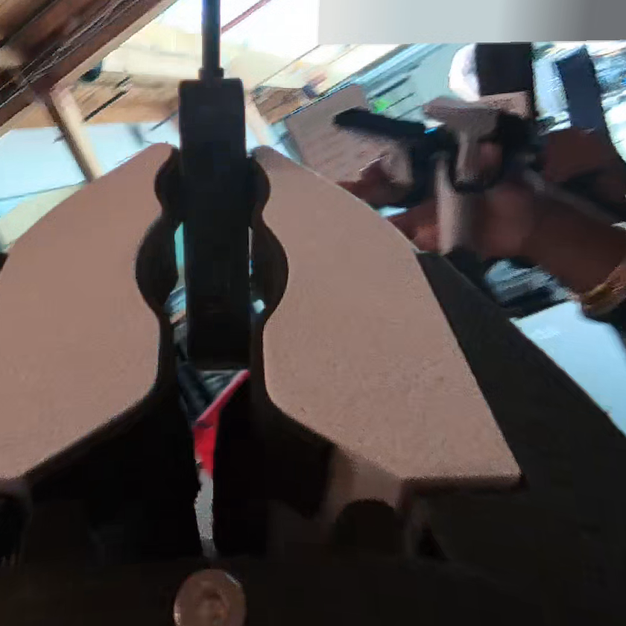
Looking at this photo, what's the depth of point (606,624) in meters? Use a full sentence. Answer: In this image, the depth of point (606,624) is roughly 0.063 m.
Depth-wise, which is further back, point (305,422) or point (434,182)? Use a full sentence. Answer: Of point (305,422) and point (434,182), the more remote from the camera is point (434,182).
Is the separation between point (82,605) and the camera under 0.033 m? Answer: No.
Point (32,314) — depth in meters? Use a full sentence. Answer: The range from the camera to point (32,314) is 0.079 m.
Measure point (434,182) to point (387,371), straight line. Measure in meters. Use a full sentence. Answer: The 3D distance between point (434,182) and point (387,371) comes to 0.378 m.
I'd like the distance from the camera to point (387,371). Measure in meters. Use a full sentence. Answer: Along the camera's viewing axis, point (387,371) is 0.080 m out.
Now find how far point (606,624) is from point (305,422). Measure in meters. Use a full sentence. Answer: Between point (305,422) and point (606,624), the distance is 0.031 m.
